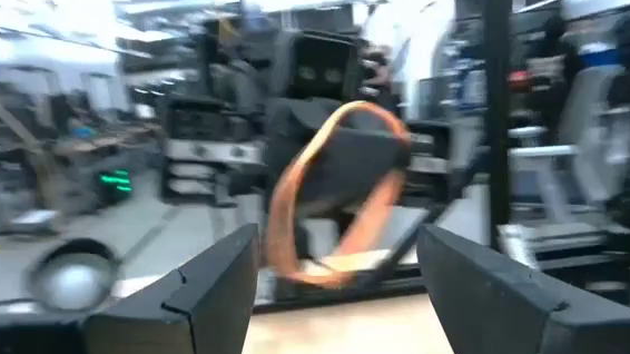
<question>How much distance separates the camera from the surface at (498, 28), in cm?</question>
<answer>The camera is 51.7 cm from the surface at (498, 28).</answer>
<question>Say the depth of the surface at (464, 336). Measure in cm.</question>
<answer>I'd say 8.2 cm.</answer>
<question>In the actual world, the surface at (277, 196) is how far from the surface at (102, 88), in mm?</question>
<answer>Around 5733 mm.</answer>
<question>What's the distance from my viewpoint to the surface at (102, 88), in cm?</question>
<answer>About 493.0 cm.</answer>
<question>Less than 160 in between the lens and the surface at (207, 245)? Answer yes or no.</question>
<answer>Yes.</answer>
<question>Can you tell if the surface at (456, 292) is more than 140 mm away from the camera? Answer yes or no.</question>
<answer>No.</answer>
